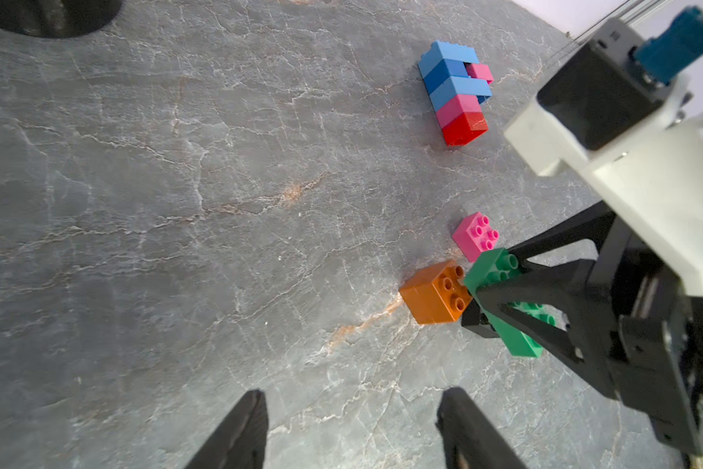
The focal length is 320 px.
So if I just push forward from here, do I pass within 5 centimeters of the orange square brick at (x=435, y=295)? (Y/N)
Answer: N
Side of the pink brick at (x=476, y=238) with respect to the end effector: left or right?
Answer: right
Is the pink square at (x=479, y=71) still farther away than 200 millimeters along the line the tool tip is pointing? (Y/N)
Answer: Y
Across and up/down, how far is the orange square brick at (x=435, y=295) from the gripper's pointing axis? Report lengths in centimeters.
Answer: right by 6.2 centimeters and down by 5.7 centimeters
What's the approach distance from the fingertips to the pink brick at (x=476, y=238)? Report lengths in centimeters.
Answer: about 19.8 centimeters
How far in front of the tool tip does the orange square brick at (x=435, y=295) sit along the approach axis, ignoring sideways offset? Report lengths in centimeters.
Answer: about 12.1 centimeters
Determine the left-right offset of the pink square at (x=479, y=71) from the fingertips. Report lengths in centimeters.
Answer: right by 14.6 centimeters
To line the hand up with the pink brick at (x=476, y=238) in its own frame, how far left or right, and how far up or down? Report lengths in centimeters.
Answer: right by 11.8 centimeters and down by 5.6 centimeters
